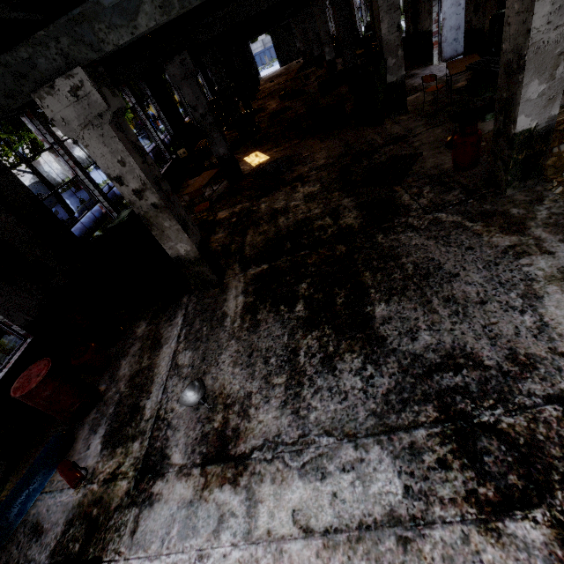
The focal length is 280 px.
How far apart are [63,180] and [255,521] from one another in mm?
41230

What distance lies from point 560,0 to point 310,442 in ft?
19.2

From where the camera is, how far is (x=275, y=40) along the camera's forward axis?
3575cm

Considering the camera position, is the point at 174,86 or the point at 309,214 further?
the point at 174,86

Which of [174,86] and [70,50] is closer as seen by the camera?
[70,50]

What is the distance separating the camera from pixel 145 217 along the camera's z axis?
4871mm

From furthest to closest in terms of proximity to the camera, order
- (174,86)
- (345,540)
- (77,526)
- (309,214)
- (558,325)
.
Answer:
(174,86), (309,214), (77,526), (558,325), (345,540)

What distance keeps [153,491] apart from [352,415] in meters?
2.58

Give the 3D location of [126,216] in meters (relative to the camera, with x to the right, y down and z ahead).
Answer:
(-3.74, -1.58, 6.79)

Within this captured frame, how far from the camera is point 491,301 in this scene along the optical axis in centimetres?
358

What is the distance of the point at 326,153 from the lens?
30.5 feet

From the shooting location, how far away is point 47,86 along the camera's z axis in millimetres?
3637

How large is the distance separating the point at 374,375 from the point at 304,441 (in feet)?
3.72

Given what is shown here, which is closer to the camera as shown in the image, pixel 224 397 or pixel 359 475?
pixel 359 475

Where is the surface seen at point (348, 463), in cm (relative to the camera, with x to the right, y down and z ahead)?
(68, 187, 289)

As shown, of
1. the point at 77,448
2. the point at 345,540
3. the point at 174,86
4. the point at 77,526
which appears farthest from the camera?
the point at 174,86

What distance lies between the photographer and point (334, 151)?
9.20 meters

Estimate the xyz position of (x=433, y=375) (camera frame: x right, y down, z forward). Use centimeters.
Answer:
(172, 107, 320)

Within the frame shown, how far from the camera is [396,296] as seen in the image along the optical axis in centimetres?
418

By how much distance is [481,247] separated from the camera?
4250 mm

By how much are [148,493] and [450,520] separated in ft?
10.7

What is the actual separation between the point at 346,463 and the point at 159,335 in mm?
4183

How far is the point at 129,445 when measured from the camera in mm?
4012
